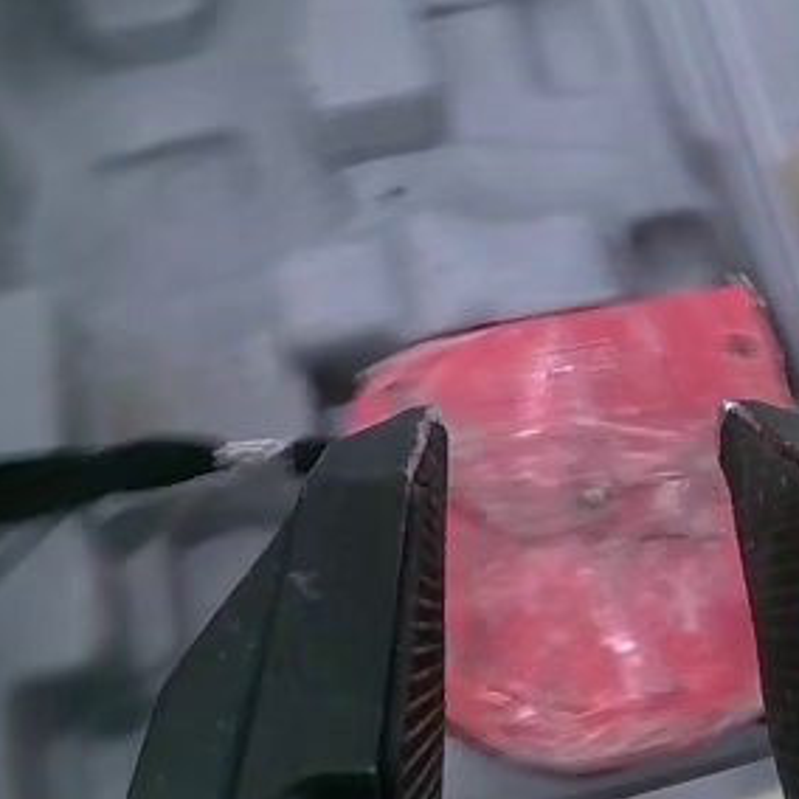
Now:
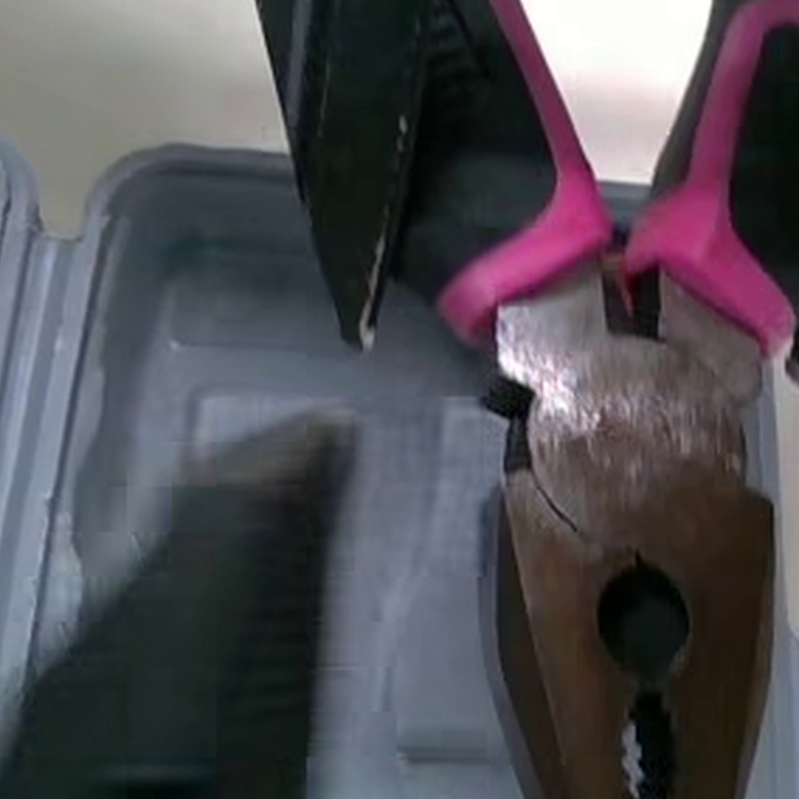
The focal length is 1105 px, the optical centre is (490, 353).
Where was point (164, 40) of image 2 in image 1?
out of view
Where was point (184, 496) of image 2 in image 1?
on the gripper
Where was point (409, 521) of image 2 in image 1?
out of view
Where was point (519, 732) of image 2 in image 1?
on the gripper
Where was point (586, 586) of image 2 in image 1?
moved
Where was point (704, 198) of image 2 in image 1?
out of view
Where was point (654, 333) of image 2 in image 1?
out of view
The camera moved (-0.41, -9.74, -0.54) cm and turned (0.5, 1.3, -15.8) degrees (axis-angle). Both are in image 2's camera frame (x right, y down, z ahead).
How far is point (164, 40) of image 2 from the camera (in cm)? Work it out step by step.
Match in image 1: out of view, so can't triangulate
Depth by eye ≈ 21.6 cm
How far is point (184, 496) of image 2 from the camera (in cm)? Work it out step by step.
Match in image 1: it moves with the camera, so can't triangulate
Depth by eye ≈ 8.9 cm
